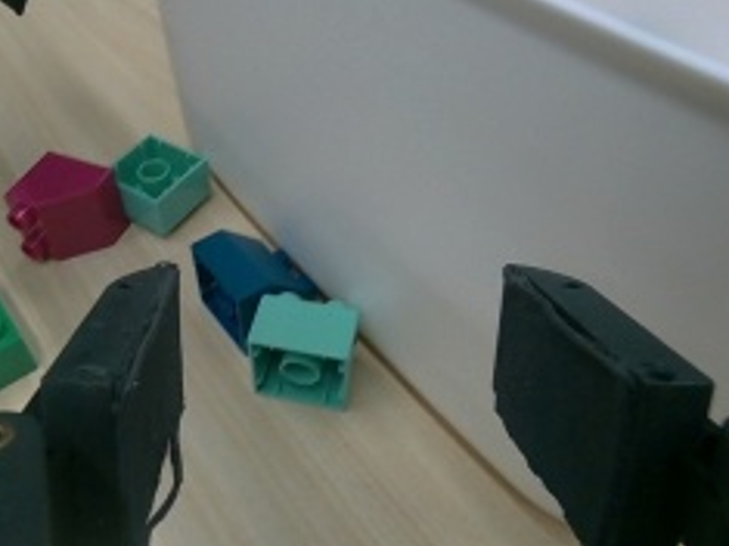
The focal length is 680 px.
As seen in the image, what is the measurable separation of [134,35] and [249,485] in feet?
0.920

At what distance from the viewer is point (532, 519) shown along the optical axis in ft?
0.674

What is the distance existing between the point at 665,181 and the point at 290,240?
15.2 cm

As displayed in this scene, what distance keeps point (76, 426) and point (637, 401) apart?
5.7cm

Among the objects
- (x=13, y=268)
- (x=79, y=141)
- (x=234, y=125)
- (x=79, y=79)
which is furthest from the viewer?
(x=79, y=79)

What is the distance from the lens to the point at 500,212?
0.135 metres

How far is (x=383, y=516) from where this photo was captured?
0.202 metres

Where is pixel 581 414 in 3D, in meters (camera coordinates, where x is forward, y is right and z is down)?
(0.080, 0.024, 0.016)

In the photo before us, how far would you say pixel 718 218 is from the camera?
106 mm

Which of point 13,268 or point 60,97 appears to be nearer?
point 13,268

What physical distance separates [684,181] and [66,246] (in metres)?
0.223

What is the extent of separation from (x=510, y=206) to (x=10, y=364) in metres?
0.175

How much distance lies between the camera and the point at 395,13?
0.440 feet

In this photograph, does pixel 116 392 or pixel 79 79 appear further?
pixel 79 79

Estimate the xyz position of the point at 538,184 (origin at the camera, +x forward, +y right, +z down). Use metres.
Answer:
(0.130, 0.032, -0.016)

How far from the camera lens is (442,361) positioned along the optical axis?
0.195 meters

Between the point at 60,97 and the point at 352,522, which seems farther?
the point at 60,97

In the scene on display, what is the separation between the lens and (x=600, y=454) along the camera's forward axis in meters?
0.077

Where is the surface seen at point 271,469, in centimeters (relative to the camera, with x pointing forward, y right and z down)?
(20.9, -2.9, 6.2)

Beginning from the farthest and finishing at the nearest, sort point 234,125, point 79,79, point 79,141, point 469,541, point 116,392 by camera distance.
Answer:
point 79,79, point 79,141, point 234,125, point 469,541, point 116,392

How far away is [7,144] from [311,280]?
0.584 ft

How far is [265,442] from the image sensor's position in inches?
8.46

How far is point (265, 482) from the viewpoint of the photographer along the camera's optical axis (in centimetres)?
20.6
